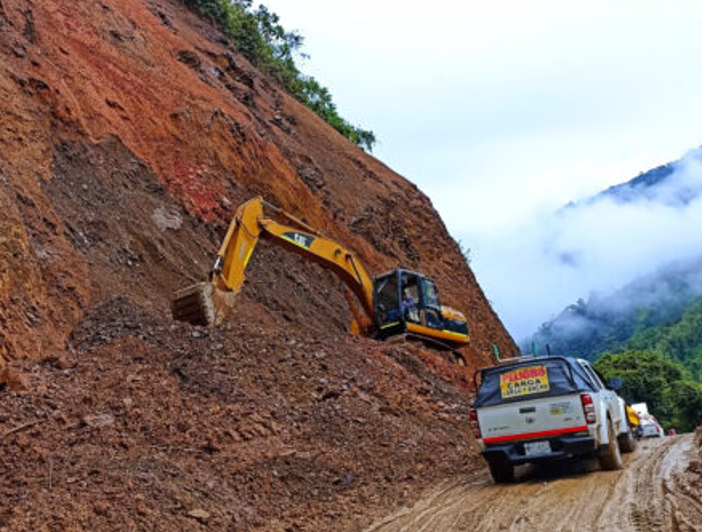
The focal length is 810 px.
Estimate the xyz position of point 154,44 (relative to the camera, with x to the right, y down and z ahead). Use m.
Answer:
(-6.38, -7.22, 26.22)

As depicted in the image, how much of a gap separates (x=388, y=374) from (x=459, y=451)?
257cm

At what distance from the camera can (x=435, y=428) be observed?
13.9 meters

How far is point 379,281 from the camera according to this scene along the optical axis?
769 inches

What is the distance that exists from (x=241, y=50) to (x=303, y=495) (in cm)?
2870

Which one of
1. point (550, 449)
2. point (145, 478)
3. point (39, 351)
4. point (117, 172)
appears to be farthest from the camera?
point (117, 172)

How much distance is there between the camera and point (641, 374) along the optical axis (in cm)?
4499

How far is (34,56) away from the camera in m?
19.0

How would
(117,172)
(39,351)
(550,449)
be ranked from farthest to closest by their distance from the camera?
(117,172) > (39,351) > (550,449)

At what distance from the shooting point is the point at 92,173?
17.8 metres

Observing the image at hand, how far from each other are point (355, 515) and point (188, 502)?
191 centimetres

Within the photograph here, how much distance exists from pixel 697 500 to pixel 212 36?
29.1 meters

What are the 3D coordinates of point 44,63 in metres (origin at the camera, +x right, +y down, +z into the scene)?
(-7.31, -4.83, 19.19)

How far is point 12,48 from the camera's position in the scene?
18374mm

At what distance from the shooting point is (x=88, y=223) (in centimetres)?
1645

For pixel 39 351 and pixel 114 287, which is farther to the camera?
pixel 114 287

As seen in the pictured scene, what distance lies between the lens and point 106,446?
9499 millimetres

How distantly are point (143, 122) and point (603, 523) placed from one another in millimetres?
16940

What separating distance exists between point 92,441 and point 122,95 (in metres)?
13.9

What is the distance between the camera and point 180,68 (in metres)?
26.1

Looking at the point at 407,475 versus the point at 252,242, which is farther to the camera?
the point at 252,242

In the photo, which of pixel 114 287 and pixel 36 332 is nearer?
pixel 36 332

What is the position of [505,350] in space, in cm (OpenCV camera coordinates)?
(624, 339, 3286)
